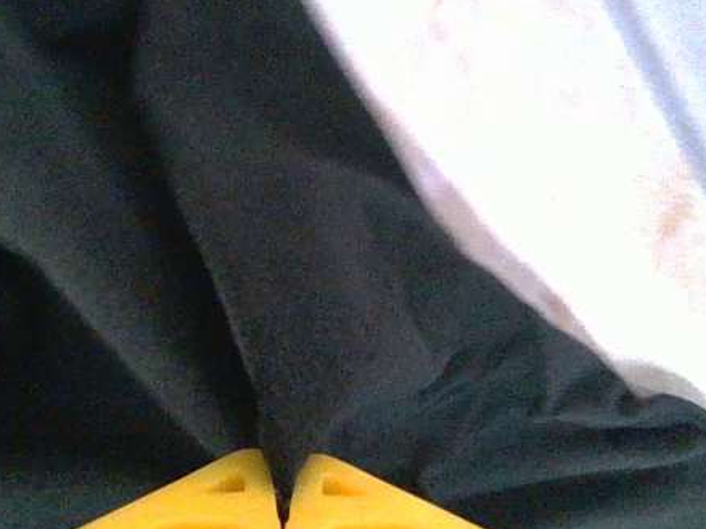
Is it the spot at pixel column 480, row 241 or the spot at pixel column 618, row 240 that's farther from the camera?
The spot at pixel column 618, row 240
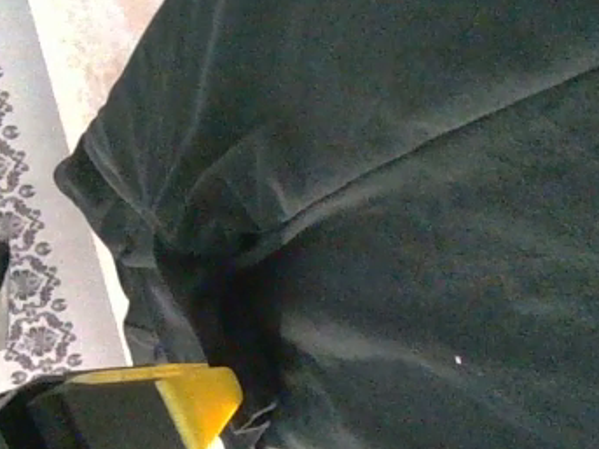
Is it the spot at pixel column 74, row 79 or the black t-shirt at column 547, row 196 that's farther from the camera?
The spot at pixel column 74, row 79
